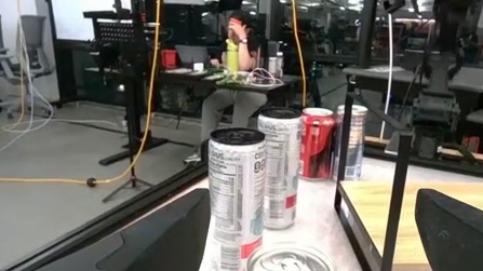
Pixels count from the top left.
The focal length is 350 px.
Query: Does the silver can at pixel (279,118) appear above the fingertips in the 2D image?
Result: yes
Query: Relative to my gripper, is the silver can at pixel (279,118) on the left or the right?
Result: left
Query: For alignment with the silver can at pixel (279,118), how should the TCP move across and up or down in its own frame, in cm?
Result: 1.1 centimetres left, 6.7 centimetres down
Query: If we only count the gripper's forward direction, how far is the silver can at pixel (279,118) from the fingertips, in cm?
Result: about 32.6 centimetres
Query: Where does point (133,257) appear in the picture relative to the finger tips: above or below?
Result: below
